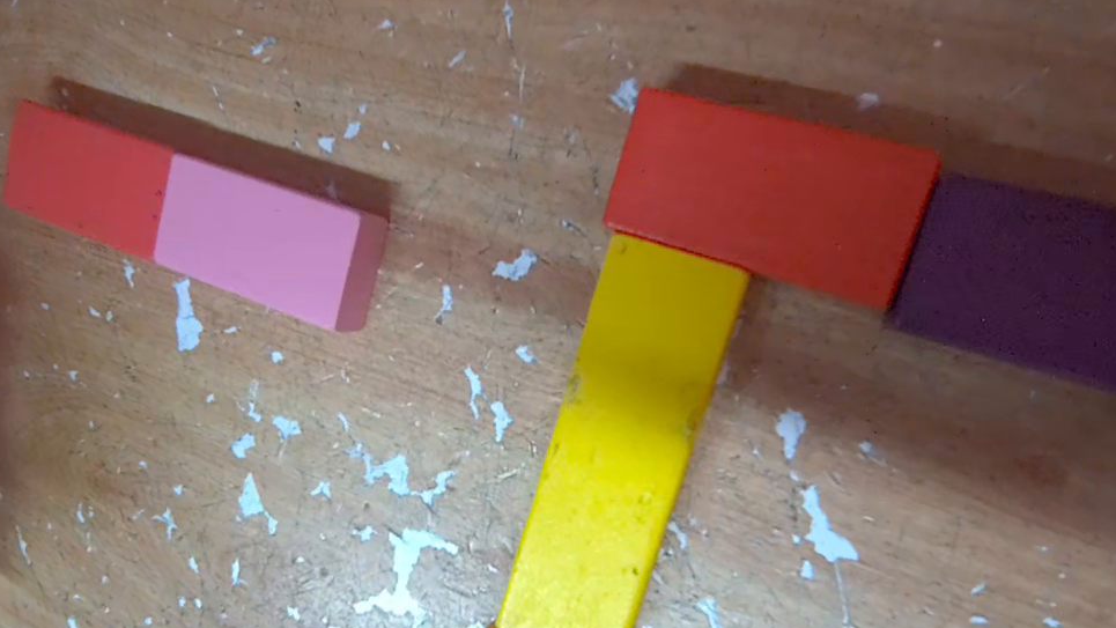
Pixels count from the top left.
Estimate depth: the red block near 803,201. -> 15.5 cm
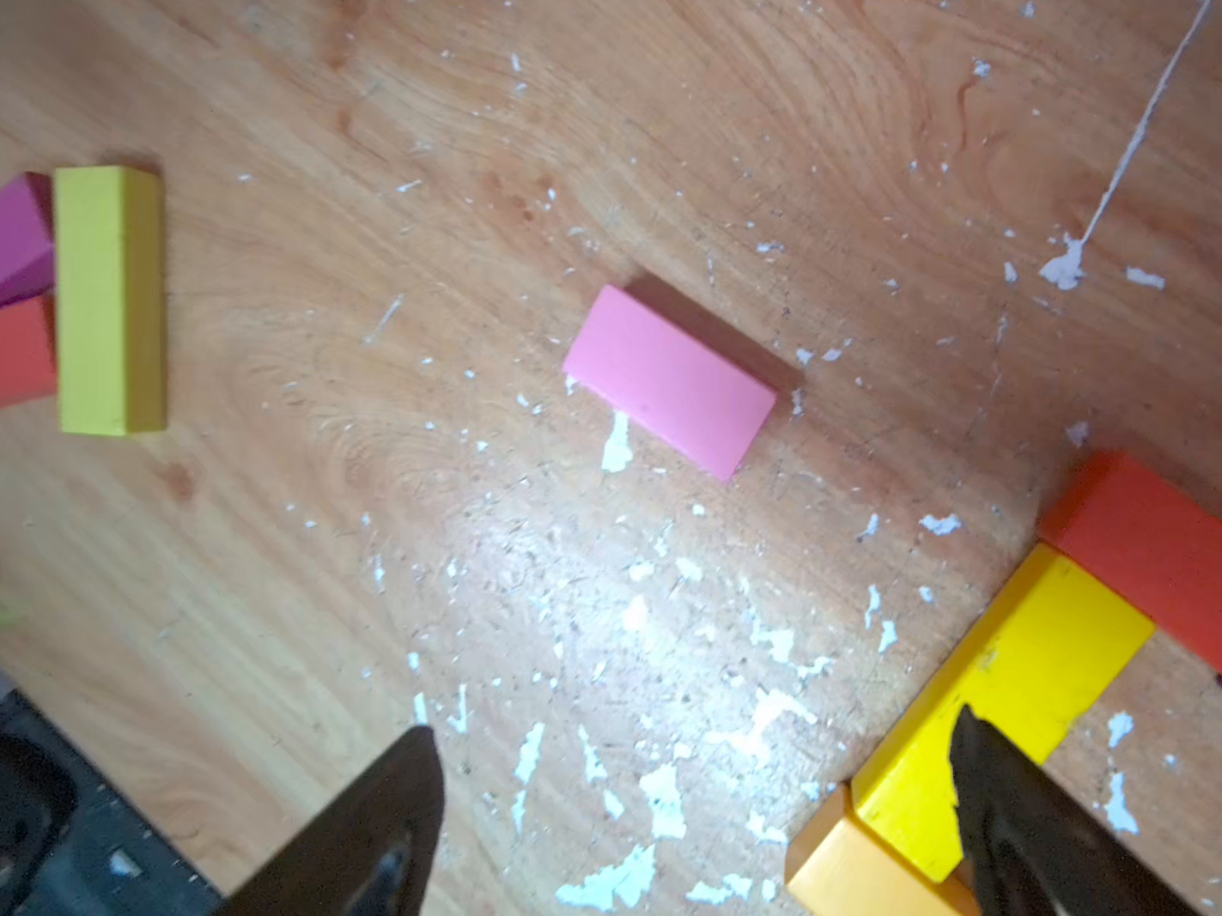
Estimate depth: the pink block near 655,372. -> 17.0 cm
